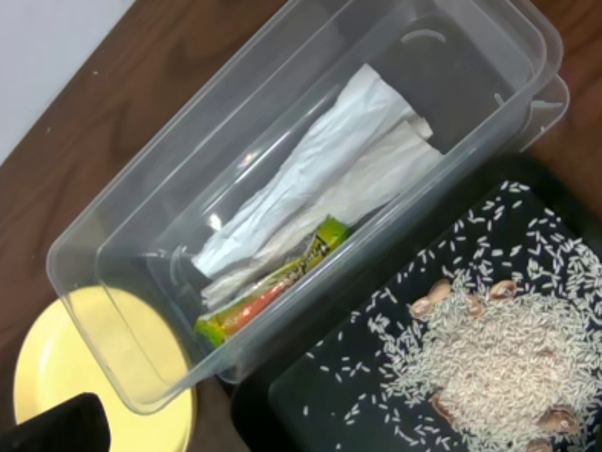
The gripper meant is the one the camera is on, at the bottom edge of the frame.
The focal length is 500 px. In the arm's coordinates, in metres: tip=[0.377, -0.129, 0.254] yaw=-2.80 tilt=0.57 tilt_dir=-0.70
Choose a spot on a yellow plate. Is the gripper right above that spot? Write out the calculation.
Yellow plate: at (60, 373)
Going straight down, the gripper lands at: (465, 331)
Offset right in the picture ≈ -0.357 m
Offset up in the picture ≈ -0.048 m
Picture right, in the arm's axes = (cos(yaw), sin(yaw)) = (cos(-2.80), sin(-2.80)) = (-0.942, -0.335)
Picture up, in the arm's axes = (-sin(yaw), cos(yaw)) = (0.335, -0.942)
Move = offset right × picture right + offset up × picture up = -0.357 × (-0.942, -0.335) + (-0.048) × (0.335, -0.942) = (0.320, 0.165) m
Goal = tip + move = (0.377, -0.129) + (0.320, 0.165) = (0.697, 0.036) m
Length of the move = √(0.320² + 0.165²) = 0.360 m
Lined up (within 0.02 m)? 0.360 ≥ 0.02, so no
